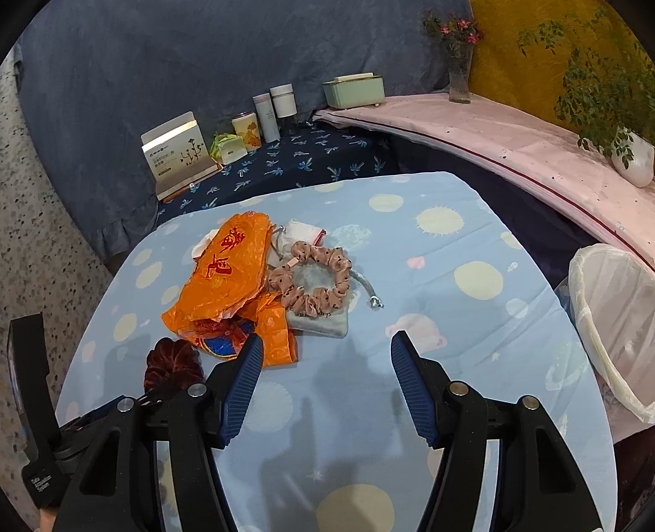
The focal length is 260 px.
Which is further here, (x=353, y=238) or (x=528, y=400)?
(x=353, y=238)

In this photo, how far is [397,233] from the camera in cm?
30.9

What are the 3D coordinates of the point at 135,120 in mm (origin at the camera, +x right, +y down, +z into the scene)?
(-639, -491, 590)

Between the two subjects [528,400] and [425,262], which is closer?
[528,400]

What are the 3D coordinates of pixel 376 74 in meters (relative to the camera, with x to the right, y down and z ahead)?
(0.201, -0.793, 0.856)

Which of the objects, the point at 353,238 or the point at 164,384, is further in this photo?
the point at 353,238

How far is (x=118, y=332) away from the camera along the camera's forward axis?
276 millimetres

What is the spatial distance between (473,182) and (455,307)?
0.513 metres

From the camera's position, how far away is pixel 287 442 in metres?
0.160

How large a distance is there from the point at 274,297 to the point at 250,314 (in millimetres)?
27

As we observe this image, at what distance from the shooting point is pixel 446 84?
938mm

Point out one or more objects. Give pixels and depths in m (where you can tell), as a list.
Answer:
- grey pouch (322, 321): 0.225 m
- pink dotted scrunchie (315, 281): 0.252 m
- white-lined bin (616, 323)

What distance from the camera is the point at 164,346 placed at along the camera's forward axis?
0.214 meters

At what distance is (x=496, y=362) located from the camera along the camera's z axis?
170mm

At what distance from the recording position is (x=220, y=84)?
2.237ft

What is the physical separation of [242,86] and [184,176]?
384 mm

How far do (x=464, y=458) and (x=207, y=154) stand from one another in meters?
0.970

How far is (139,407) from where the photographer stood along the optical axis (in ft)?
0.201
